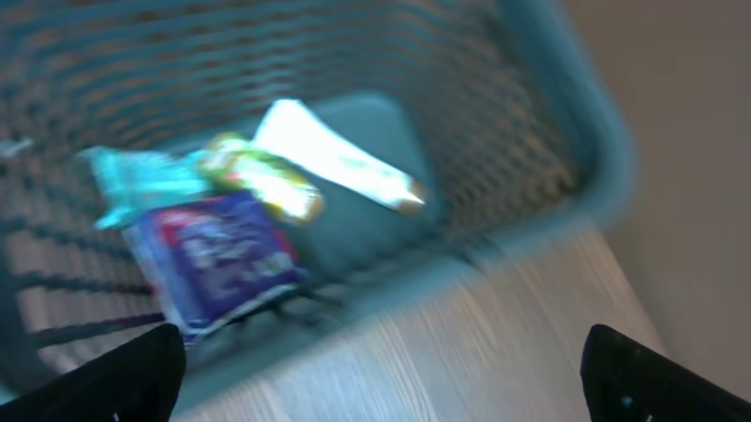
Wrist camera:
1. Operator question: how far should I jog the arm left/right and up/down to center on the basket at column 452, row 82?
right 8.5 centimetres / up 1.4 centimetres
2. Along the approach direction, how far is the basket past the fingertips?
roughly 38.2 centimetres
